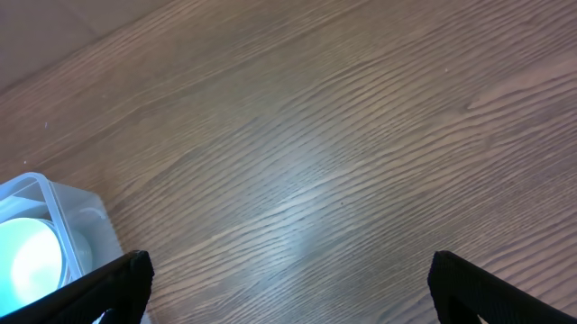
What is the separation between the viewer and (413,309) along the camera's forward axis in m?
0.324

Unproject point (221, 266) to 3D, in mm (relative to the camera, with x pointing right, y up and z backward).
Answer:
(-80, -132, -362)

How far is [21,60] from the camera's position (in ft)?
1.463

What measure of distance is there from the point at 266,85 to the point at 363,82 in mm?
135

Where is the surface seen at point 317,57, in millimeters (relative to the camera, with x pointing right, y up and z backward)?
(45, 148, -416)

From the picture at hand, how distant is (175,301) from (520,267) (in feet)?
1.318

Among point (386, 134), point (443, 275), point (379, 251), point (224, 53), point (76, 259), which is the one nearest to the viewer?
point (443, 275)

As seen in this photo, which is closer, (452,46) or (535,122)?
(535,122)

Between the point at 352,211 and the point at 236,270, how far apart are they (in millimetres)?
159

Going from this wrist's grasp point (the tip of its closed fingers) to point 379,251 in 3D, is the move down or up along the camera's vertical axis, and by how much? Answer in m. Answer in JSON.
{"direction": "down", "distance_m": 0.072}

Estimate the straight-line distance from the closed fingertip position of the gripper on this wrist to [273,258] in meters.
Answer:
0.275

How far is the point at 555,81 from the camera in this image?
1.202 feet

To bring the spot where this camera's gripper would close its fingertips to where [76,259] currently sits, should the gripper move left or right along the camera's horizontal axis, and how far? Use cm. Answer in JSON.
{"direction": "left", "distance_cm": 20.7}

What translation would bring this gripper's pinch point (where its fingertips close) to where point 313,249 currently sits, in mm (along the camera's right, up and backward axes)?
(33, -73, -258)

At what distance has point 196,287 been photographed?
14.14 inches

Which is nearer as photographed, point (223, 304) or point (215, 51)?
point (223, 304)

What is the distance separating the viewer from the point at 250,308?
1.134 feet

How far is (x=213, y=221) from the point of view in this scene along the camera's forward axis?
377mm

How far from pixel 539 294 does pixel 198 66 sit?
0.511m

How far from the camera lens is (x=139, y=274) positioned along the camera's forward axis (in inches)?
3.49

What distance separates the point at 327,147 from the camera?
0.382m

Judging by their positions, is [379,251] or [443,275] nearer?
[443,275]

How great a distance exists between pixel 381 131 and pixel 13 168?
1.758 ft

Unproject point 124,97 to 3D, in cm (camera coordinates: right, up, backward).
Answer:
(-24.3, 9.6, -44.0)

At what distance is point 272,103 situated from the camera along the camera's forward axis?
40.7 cm

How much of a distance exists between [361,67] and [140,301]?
389 mm

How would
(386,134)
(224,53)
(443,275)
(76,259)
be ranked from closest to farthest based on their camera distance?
(443,275)
(76,259)
(386,134)
(224,53)
